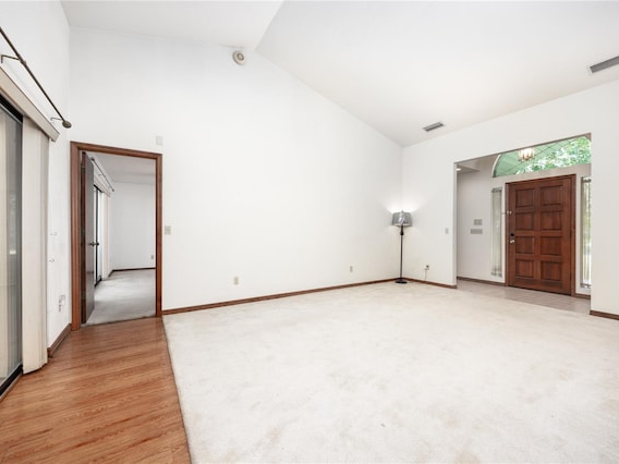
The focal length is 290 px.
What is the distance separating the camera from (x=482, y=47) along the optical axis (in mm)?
3561

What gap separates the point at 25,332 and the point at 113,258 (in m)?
6.99

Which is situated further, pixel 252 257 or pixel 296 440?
pixel 252 257

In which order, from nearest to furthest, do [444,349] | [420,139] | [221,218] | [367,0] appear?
[444,349] < [367,0] < [221,218] < [420,139]

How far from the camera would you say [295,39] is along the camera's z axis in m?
4.16

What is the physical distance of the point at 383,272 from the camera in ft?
20.7

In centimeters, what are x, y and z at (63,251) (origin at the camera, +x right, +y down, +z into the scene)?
(-263, 20, 318)

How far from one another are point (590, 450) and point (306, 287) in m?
4.02

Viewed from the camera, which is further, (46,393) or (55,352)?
(55,352)

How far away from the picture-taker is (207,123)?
420 cm

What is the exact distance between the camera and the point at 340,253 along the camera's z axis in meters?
5.63

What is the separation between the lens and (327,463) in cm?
138

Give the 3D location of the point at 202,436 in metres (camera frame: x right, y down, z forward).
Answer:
(-0.58, 1.11, 1.59)

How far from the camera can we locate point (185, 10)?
3405 mm

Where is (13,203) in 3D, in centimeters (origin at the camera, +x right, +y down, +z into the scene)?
(-216, -21, 217)

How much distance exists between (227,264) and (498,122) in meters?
5.00

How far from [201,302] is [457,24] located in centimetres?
476

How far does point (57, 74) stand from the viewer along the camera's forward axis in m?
2.91

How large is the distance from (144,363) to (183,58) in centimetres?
385

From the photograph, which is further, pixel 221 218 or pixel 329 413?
pixel 221 218

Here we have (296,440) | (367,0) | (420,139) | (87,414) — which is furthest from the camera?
(420,139)

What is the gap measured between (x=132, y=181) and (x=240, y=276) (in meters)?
6.14

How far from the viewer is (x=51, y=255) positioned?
9.10 feet
